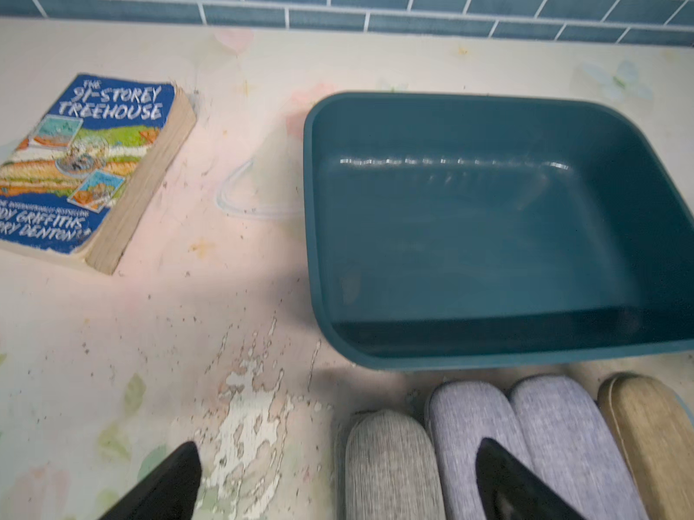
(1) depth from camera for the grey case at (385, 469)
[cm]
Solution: 16.9 cm.
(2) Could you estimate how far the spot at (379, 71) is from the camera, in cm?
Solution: 42.2 cm.
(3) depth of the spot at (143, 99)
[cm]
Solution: 30.6 cm.
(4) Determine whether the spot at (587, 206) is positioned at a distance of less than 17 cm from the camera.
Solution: No.
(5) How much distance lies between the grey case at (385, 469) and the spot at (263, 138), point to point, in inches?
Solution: 13.0 in.
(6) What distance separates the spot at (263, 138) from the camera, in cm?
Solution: 34.8 cm.
